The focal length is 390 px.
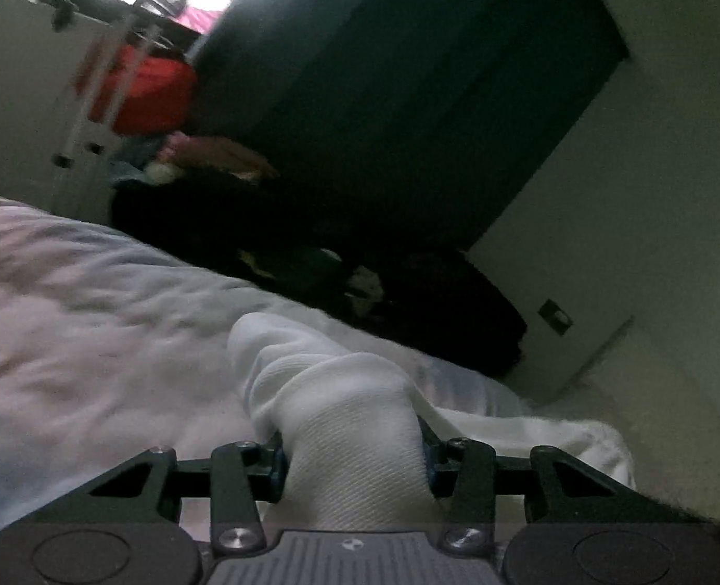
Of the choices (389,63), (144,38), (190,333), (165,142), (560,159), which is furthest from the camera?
(560,159)

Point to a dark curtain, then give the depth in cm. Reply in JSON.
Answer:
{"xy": [377, 100], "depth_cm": 142.8}

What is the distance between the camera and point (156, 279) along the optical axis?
452mm

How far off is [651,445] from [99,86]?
200.3 cm

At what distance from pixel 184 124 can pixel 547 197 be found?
1.680 meters

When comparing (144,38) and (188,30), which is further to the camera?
(188,30)

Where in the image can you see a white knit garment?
[351, 412]

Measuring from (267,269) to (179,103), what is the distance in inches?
23.19

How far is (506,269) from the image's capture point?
6.072ft

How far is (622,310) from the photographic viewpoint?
1319 millimetres

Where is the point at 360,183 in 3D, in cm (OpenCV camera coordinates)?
(0.2, -46.4, 160.4)

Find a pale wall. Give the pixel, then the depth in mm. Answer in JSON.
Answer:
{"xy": [663, 178], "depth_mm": 1292}

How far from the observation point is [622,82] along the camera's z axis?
153.6 cm

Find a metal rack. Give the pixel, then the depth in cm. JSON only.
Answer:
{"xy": [114, 72], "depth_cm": 76.2}

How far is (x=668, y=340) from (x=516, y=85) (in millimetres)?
1314

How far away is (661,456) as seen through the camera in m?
0.970

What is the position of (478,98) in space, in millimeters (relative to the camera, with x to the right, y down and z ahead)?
(538, -898, 1558)

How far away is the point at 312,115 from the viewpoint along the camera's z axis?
4.500 feet

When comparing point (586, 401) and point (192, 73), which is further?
point (586, 401)

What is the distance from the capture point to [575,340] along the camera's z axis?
57.00 inches

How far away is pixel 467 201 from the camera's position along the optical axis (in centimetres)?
185.1
